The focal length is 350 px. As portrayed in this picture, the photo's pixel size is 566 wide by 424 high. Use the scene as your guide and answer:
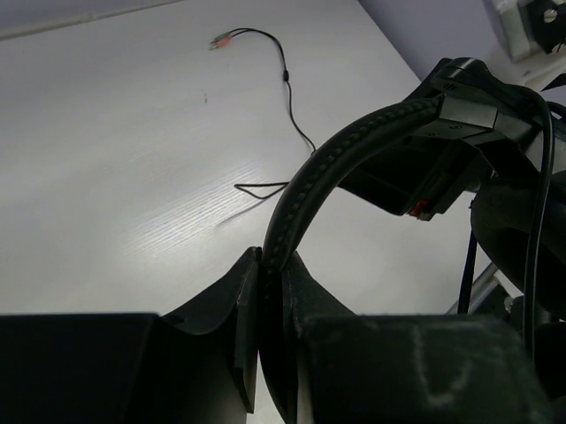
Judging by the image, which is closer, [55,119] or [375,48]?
[55,119]

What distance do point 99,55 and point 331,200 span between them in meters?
0.415

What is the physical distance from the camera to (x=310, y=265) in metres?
0.516

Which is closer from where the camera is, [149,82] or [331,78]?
[149,82]

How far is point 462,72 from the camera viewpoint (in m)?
0.137

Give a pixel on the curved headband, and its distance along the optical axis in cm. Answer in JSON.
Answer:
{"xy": [354, 141], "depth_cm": 11.9}

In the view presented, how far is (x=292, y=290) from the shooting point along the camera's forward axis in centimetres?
9.7

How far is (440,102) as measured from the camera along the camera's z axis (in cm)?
12.5

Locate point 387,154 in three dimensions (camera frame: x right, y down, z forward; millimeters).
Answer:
(71, -43, 239)

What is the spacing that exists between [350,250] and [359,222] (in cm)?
5.3

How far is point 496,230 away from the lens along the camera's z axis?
0.160 metres

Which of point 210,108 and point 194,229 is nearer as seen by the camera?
point 194,229

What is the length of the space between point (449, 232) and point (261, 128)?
1.266 ft

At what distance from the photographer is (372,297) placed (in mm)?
533

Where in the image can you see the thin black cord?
[287, 79]

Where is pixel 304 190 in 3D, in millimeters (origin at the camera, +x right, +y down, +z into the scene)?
(6, -9, 118)

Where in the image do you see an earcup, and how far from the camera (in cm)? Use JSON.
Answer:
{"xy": [517, 221], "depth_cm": 14.3}

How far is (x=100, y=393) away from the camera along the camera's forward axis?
0.029 m

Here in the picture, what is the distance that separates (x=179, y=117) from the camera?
52.2cm

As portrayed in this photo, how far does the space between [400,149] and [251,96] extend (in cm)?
40.2
